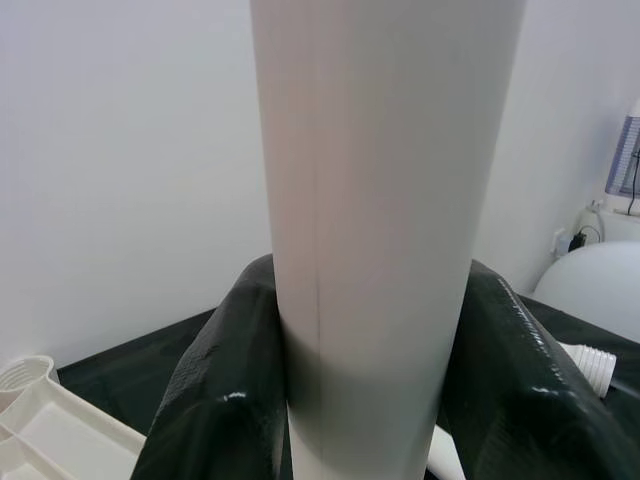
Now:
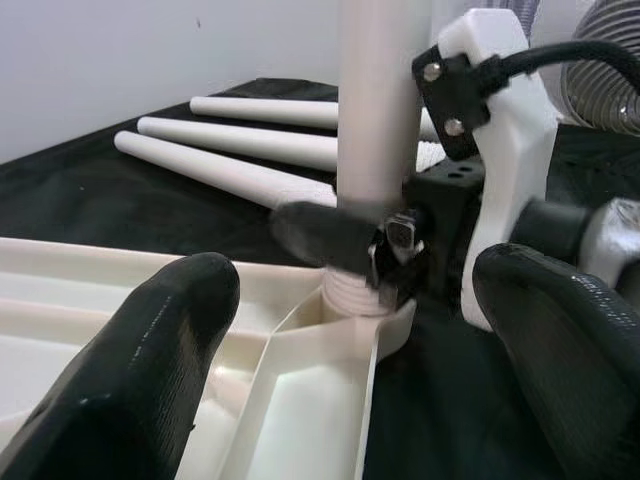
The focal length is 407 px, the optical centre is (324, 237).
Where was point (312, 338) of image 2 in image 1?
out of view
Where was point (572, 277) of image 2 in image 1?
on the gripper
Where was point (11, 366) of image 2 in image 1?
out of view
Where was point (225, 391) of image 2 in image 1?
out of view
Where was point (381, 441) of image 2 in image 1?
out of view
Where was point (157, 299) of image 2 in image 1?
on the gripper
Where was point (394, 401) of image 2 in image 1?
out of view
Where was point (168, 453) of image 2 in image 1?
on the gripper
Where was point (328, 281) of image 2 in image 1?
out of view
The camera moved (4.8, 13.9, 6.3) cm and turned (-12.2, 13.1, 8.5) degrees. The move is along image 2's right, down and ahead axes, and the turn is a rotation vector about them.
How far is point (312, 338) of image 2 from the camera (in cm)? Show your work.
In image 1: out of view, so can't triangulate
Estimated depth ≈ 21.1 cm
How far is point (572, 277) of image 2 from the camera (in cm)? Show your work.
In image 1: it moves with the camera, so can't triangulate
Estimated depth ≈ 7.3 cm
